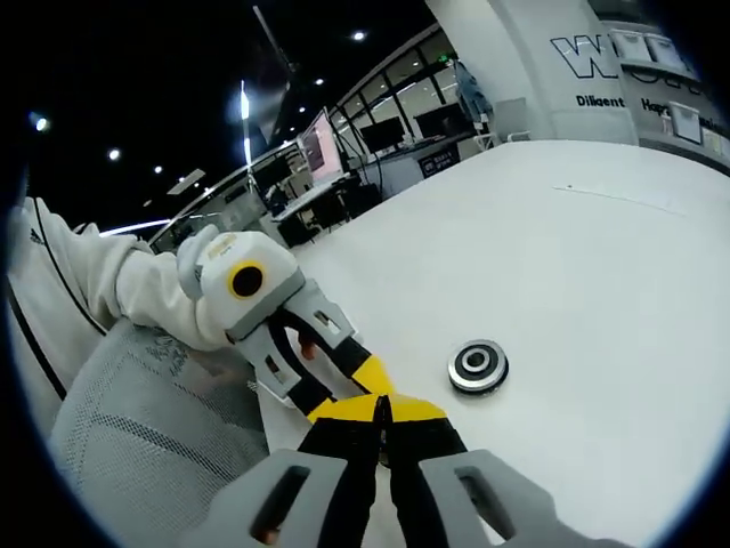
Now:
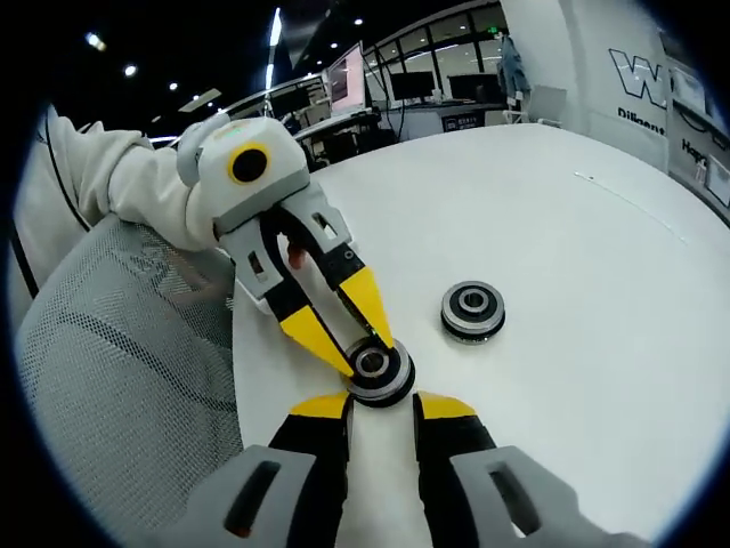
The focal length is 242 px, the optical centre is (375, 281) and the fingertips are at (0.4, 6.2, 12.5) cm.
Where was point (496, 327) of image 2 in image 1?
[501, 377]
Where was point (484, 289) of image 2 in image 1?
[484, 346]
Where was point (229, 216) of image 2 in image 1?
[239, 326]
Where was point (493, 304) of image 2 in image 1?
[494, 359]
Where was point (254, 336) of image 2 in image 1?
[285, 422]
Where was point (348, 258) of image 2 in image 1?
[355, 350]
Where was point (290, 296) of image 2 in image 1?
[310, 392]
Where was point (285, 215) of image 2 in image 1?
[289, 315]
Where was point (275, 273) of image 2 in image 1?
[292, 372]
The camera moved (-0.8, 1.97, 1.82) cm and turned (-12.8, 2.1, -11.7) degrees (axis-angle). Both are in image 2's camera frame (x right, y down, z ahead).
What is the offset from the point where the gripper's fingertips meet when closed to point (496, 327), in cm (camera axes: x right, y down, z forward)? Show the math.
In image 1: (501, 377)
Lens distortion: too large to triangulate
Depth by eye ≈ 13.5 cm
Right of the camera ≈ 7.5 cm
Down from the camera ≈ 2.9 cm
Offset = (right, down, depth) − fingertips = (7.5, 2.9, 13.5) − (0.4, 6.2, 12.5) = (7.1, -3.3, 1.0) cm
Between the fingers? no
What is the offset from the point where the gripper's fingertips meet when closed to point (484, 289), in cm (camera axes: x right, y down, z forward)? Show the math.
In image 1: (484, 346)
Lens distortion: small
Without the rotation = (484, 346) rotated by (12.8, -2.1, 11.7) degrees = (460, 309)
Parallax in x = 460 − 484 = -24 px
Pixels from centre = 460 − 375 = 85 px
Depth = (focal length × move right − pixels from centre × move ahead) ÷ parallax = (242 × (-0.8) − 85 × 1.82) ÷ (-24) = (-193.6 − 154.7) ÷ (-24) = -348.3 ÷ (-24) = 14.5 cm
Right of the camera ≈ 7.0 cm
Down from the camera ≈ 0.5 cm
Offset = (right, down, depth) − fingertips = (7.0, 0.5, 14.5) − (0.4, 6.2, 12.5) = (6.6, -5.7, 2.0) cm
Between the fingers? no
